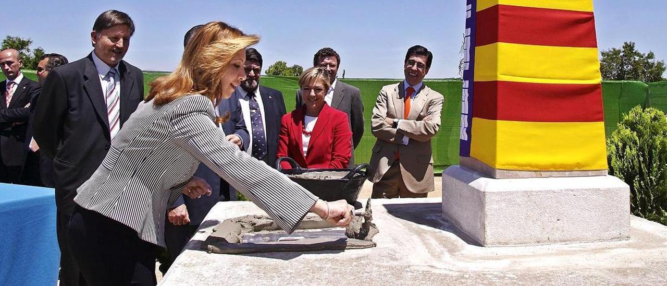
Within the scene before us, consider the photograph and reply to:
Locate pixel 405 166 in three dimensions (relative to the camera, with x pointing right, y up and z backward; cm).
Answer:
(60, -19, -457)

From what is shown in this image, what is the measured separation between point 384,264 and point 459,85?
9.02m

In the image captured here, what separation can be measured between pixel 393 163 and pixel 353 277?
269 centimetres

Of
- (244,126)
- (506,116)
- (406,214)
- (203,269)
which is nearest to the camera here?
(203,269)

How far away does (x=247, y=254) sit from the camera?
2.23 metres

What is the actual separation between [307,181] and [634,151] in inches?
109

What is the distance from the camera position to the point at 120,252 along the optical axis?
2.19 m

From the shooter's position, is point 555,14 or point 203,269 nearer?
point 203,269

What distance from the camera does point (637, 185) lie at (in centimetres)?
401

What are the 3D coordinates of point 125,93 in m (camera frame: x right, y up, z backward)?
(-1.27, 0.30, -3.33)

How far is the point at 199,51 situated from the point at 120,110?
4.95 feet

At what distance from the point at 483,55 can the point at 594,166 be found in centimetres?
73

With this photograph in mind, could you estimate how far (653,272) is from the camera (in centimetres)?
207

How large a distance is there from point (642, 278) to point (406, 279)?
873 mm

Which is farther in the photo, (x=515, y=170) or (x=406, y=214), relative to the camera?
(x=406, y=214)

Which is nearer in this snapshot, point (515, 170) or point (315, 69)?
point (515, 170)

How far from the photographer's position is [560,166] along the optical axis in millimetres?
2525

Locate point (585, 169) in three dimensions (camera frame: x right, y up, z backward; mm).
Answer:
(1178, -125, -2549)

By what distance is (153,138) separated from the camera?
1.97m

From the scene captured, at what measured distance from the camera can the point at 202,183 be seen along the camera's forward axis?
232cm

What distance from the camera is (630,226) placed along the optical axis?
277 centimetres

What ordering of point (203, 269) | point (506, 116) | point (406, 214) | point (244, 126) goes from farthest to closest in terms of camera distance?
point (244, 126), point (406, 214), point (506, 116), point (203, 269)

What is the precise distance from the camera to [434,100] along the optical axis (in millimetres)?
4637
